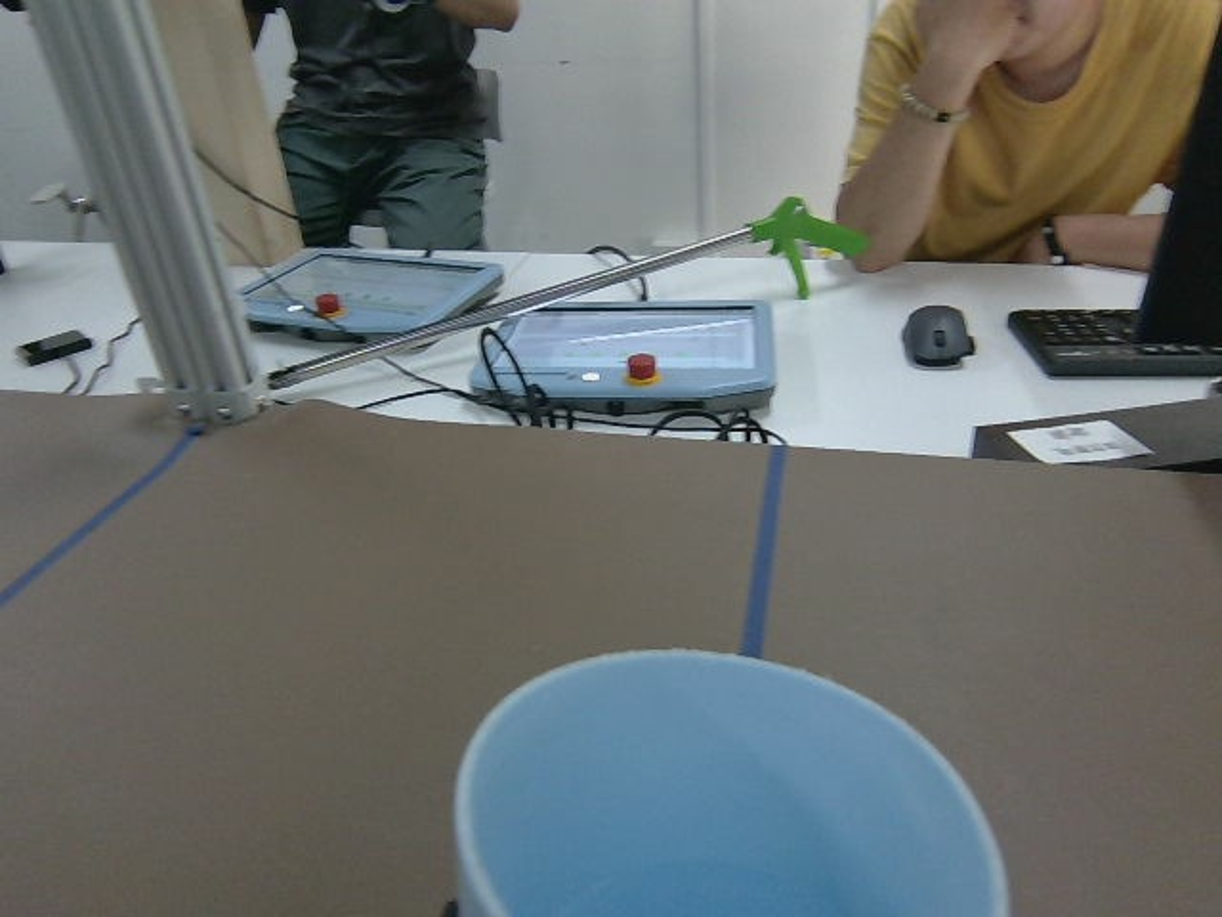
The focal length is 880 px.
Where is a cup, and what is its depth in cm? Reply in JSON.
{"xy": [804, 778], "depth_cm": 18.2}
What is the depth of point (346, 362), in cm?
91.8
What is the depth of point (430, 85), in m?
1.550
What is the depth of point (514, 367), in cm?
86.8
